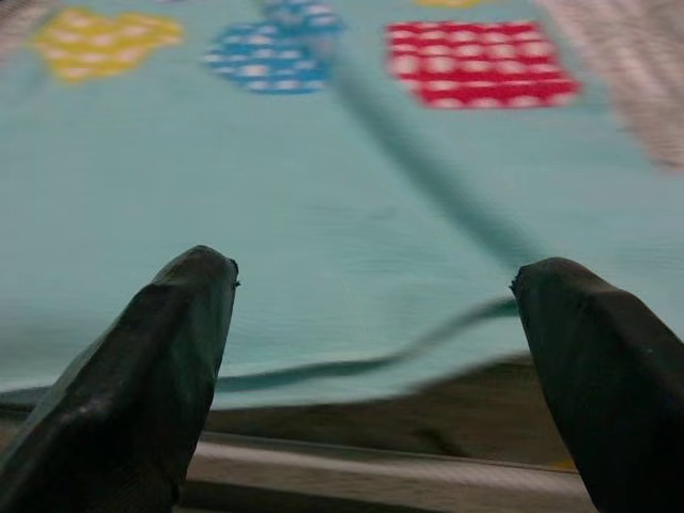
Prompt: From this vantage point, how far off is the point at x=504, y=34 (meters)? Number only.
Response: 0.375

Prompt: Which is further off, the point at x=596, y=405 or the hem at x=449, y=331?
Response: hem at x=449, y=331

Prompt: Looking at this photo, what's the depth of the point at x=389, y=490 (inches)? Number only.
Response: 8.8

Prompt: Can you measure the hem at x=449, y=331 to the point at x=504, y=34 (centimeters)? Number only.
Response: 31.4

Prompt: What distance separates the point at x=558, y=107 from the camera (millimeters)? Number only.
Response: 301

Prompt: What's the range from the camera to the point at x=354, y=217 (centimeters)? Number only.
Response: 21.9

